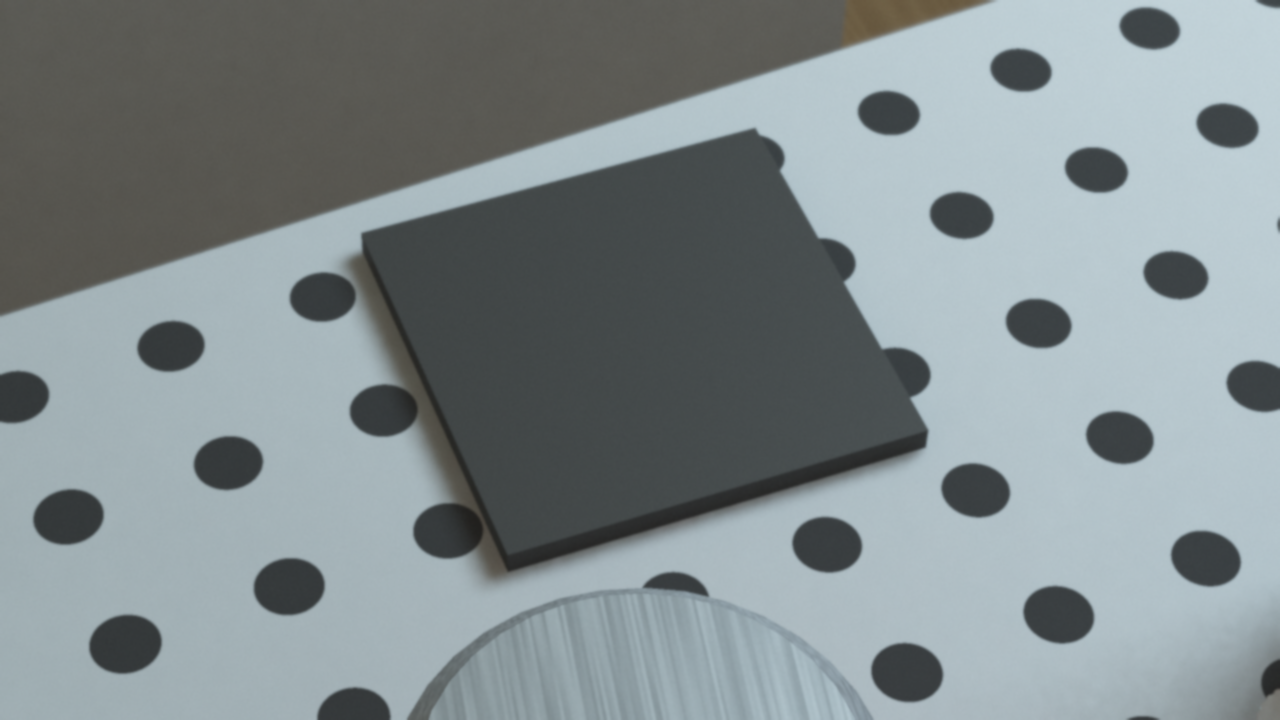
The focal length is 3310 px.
The estimated depth of the tile seen at (638, 347) from the camera is 669 millimeters.
The depth at the surface at (759, 78) is 727 millimeters.
The estimated depth of the surface at (1187, 566) from the camera is 644 millimeters.
A straight line from the tile seen at (638, 347) to the surface at (192, 193) would be 347 millimeters long.
In this image, the depth of the surface at (226, 145) is roughly 977 millimeters.
The surface at (721, 327) appears at a camera distance of 673 millimeters.
